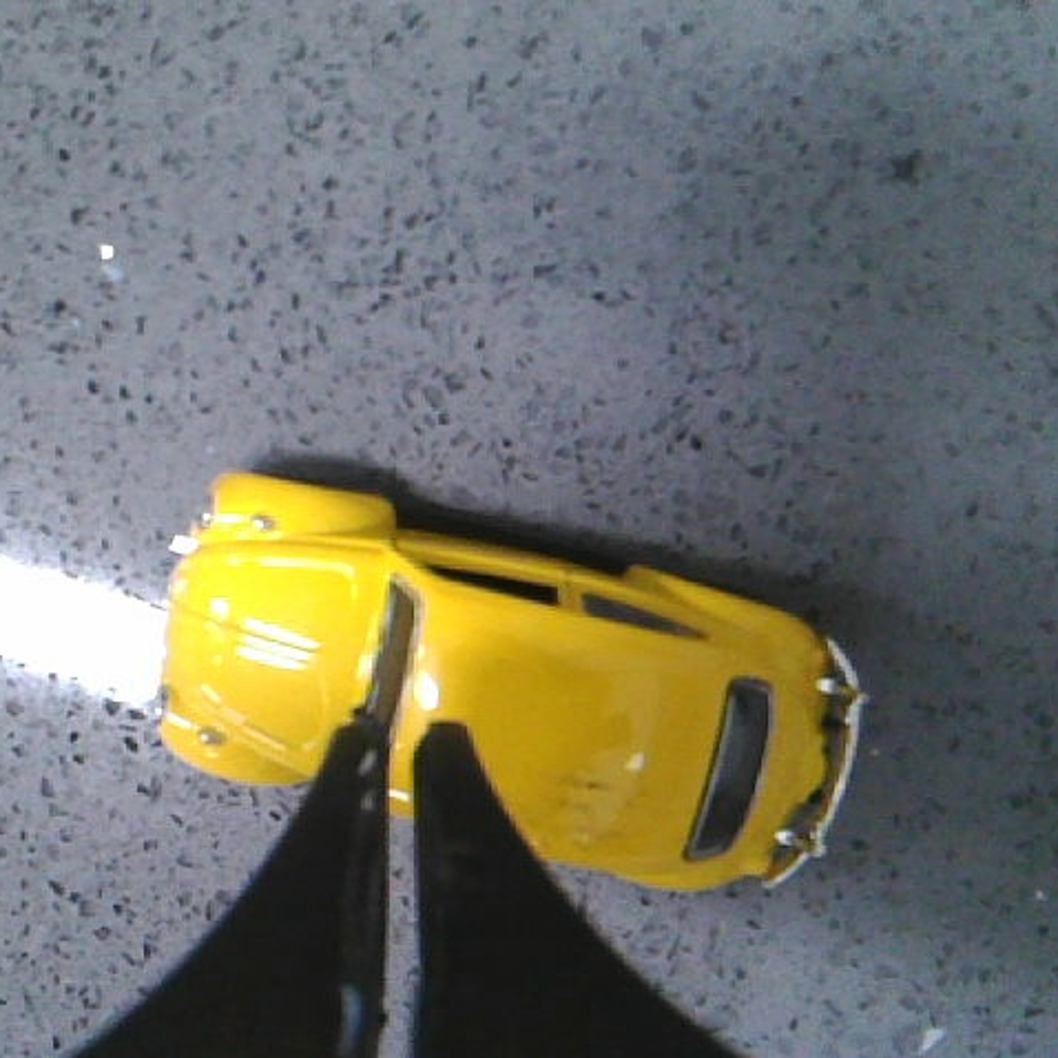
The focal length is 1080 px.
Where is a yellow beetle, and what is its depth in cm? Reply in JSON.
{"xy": [660, 720], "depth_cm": 14.9}
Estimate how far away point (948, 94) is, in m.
0.176
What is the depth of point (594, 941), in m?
0.075
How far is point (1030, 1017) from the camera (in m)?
0.181
